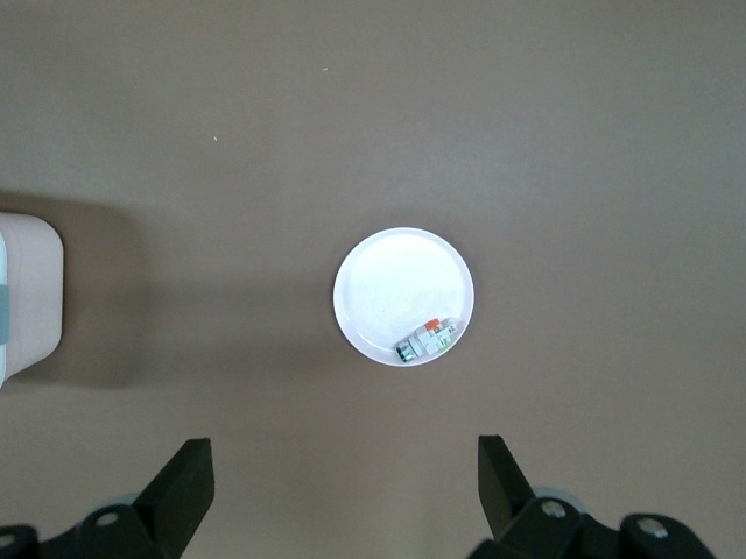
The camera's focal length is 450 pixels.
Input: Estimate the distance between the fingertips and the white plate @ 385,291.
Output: 44.2cm
